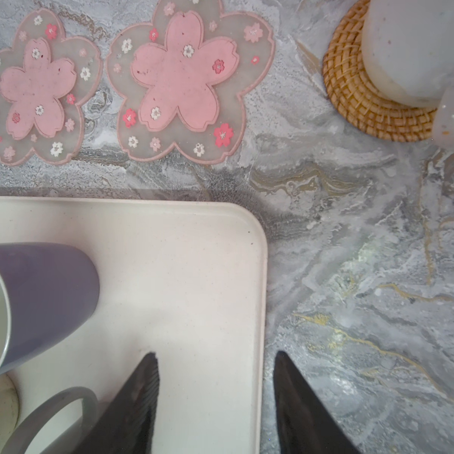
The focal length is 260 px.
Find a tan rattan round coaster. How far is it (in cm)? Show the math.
Location: (384, 118)
Endpoints: (336, 28), (405, 141)
Size in pixels = √((405 - 336)² + (141 - 28)²) = 132 px
Actual size ≈ 9.1 cm
Distance from the camera = focal length × actual size / size in pixels = 260 × 9.1 / 132 = 17.9 cm
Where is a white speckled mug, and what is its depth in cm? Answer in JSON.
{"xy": [440, 49], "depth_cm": 11.2}
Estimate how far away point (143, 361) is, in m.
0.09
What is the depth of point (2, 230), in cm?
27.3
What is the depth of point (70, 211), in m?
0.25
